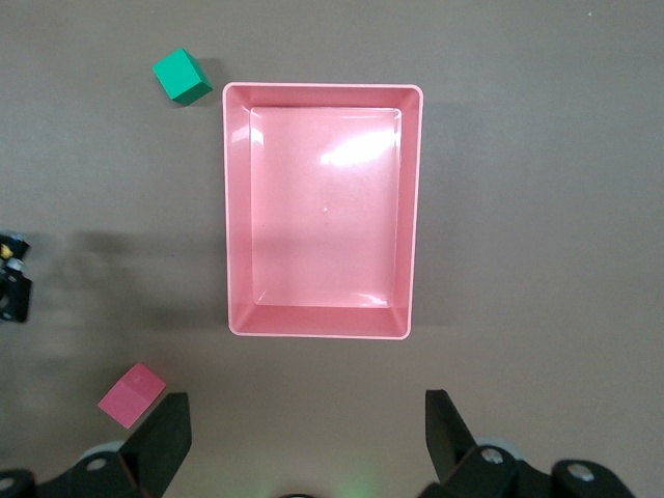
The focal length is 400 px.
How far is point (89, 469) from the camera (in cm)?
10.1
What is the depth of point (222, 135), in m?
0.585
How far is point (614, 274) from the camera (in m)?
0.608
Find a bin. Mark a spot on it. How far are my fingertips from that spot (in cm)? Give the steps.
Where the fingertips would meet: pixel (307, 396), depth ≈ 16.4 cm
Bin: pixel (238, 208), depth ≈ 54.5 cm
Ahead = object depth - fingertip depth = 54.5 - 16.4 = 38.1 cm
Right of the fingertips ≈ -12.0 cm
Down from the fingertips ≈ -11.8 cm
Distance = sqrt(ahead^2 + right^2 + down^2) = sqrt(38.1^2 + (-12.0)^2 + (-11.8)^2) = 41.7 cm
